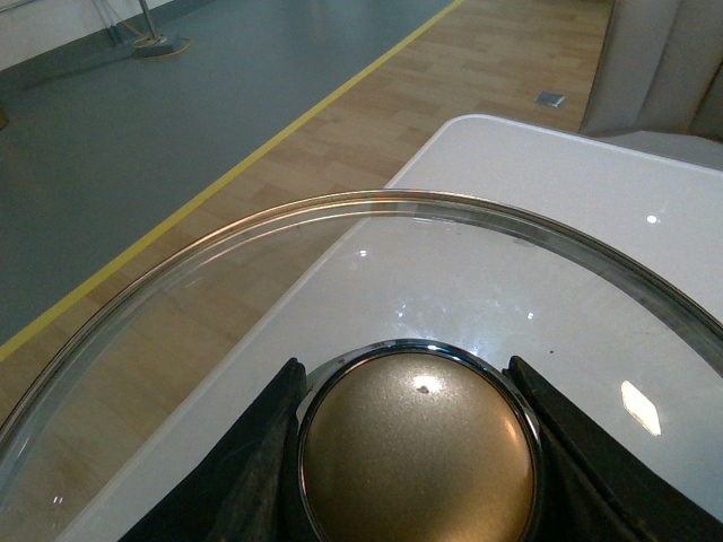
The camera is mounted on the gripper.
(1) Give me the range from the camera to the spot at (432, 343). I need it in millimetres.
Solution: 87 millimetres
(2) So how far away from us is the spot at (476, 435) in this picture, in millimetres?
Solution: 76 millimetres
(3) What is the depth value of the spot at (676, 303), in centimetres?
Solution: 15.5 centimetres
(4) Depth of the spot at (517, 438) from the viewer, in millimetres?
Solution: 76 millimetres
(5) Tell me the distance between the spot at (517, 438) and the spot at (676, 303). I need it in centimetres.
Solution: 11.6 centimetres
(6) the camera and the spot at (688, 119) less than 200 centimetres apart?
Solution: yes
